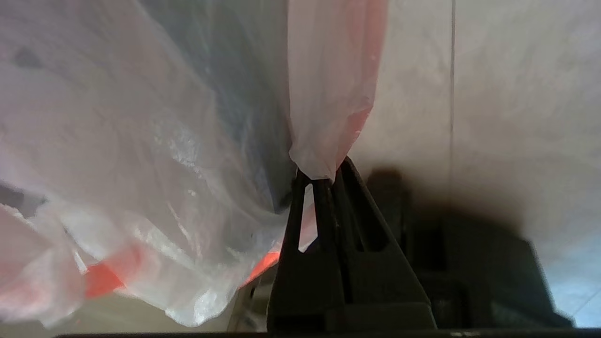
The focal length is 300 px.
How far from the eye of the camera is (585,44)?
270 mm

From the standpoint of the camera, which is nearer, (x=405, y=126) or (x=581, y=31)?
(x=581, y=31)

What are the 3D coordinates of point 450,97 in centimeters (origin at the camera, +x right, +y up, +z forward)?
(16.9, 8.2, 34.1)

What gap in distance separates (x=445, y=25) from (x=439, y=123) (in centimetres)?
12.0

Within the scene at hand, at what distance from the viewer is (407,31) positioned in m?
0.301

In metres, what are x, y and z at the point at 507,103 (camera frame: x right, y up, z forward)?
(0.226, 0.074, 0.328)

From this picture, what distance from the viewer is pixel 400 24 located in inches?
11.75

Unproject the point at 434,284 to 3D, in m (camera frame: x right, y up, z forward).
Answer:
(0.158, -0.136, 0.359)

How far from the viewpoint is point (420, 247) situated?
0.452 metres

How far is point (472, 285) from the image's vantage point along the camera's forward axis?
0.352m

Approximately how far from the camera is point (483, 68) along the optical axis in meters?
0.308

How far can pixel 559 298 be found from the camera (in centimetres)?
70.7

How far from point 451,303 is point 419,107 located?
23.0 cm

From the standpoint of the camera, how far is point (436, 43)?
302 mm

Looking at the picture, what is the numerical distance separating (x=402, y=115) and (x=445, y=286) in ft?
0.693

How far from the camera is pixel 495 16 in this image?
0.271 metres

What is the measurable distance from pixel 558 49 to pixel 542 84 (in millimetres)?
36

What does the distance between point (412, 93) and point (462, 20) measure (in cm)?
8.8

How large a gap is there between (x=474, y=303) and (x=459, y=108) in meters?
0.221
